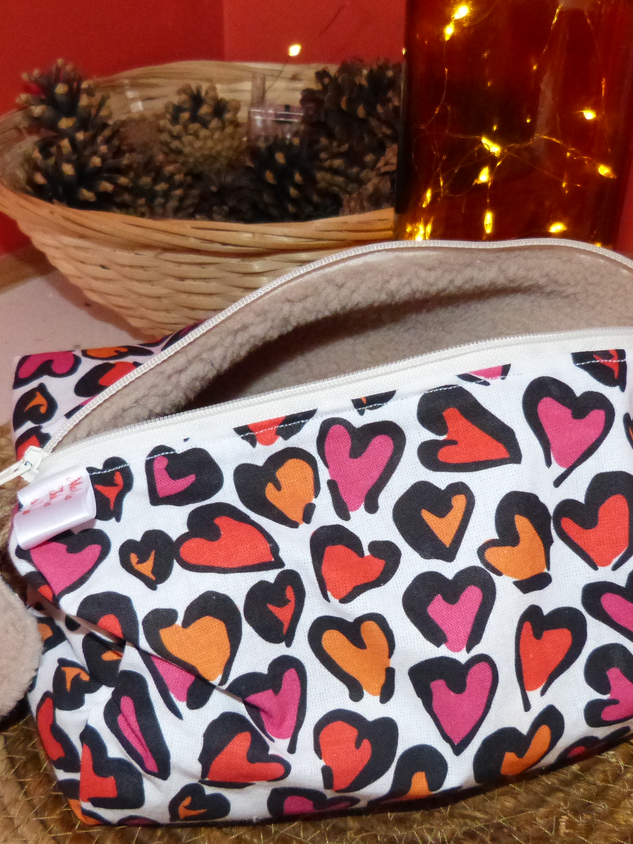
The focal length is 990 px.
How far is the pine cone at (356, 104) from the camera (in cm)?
52.8
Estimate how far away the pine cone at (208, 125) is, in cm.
51.3
